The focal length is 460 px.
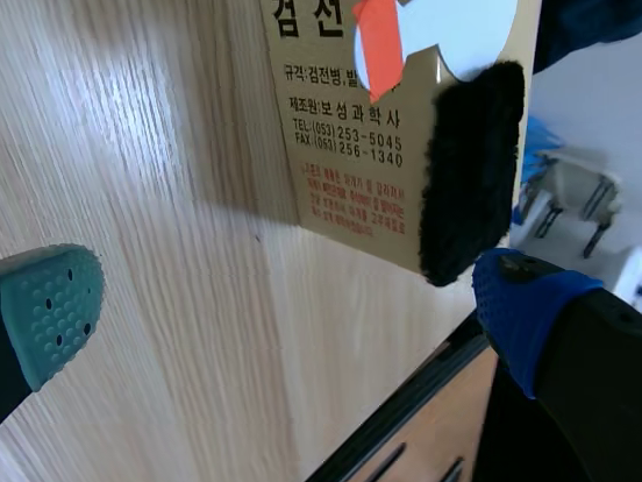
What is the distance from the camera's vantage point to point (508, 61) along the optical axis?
20.6 cm

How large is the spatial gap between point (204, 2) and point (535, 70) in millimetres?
565

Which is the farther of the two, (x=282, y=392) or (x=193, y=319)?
(x=282, y=392)

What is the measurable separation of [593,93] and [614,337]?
1.68 metres

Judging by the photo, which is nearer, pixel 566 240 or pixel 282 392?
pixel 282 392

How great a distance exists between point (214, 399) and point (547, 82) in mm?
1583

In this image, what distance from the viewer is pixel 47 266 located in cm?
8.8

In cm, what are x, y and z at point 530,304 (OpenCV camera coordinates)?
(4.2, 1.3, 9.0)

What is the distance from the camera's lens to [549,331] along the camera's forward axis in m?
0.09

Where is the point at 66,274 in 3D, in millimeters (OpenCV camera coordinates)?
(-51, 7, 92)

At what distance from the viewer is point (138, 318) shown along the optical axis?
0.801ft

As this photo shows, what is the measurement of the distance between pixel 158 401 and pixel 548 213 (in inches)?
81.11

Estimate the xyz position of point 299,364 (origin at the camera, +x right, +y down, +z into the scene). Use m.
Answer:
(-0.017, 0.098, 0.358)

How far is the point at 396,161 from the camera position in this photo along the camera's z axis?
0.21 meters

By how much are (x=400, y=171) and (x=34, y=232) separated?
6.37 inches

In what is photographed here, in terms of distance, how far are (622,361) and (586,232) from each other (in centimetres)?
219.5

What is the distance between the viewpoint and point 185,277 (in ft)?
0.85

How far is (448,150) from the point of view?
18.7cm

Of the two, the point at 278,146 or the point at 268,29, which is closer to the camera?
the point at 268,29

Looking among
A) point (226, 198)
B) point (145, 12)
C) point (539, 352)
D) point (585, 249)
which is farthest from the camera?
point (585, 249)

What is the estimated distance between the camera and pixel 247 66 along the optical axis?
0.768ft

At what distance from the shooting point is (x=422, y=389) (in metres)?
0.52

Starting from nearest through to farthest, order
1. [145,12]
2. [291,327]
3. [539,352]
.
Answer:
[539,352] < [145,12] < [291,327]
